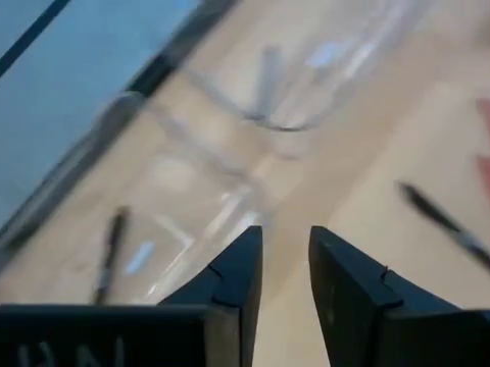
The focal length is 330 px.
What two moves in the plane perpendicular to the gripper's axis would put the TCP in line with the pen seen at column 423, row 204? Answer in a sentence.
The alignment correction needed for the pen seen at column 423, row 204 in gripper coordinates is 15.0 centimetres right and 6.9 centimetres down.
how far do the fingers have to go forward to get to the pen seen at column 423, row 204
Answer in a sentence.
The pen seen at column 423, row 204 lies ahead of the gripper tips, along the gripper axis, by 19.8 centimetres.
